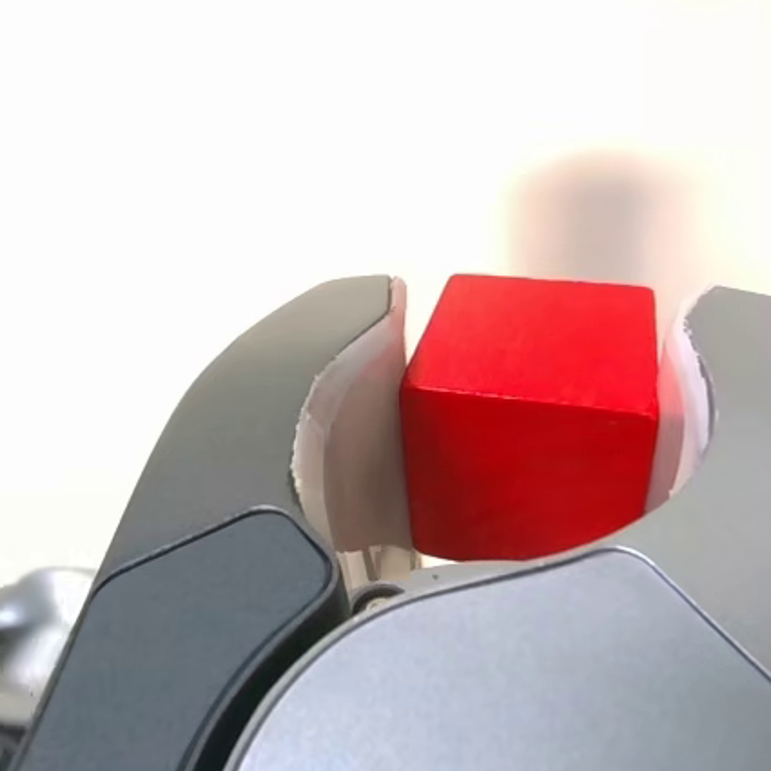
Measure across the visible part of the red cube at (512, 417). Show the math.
Physical span: about 3.8 cm
Edges: (401, 417), (659, 417)
Span in the image = 659 - 401 = 258 px
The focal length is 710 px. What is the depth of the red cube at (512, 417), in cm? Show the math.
Distance from the camera = focal length * physical span / span in the image = 710 * 3.8 / 258 = 10.5 cm
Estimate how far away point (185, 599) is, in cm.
6.6
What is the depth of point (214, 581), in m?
0.068
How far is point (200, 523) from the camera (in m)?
0.073
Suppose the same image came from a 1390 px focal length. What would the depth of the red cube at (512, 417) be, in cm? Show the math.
Distance from the camera = focal length * physical span / span in the image = 1390 * 3.8 / 258 = 20.5 cm
